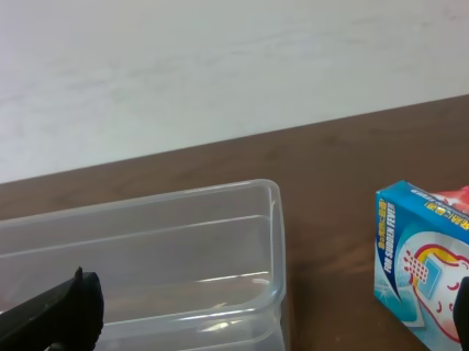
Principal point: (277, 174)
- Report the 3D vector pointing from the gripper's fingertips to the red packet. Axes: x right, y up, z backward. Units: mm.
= (173, 11, -236)
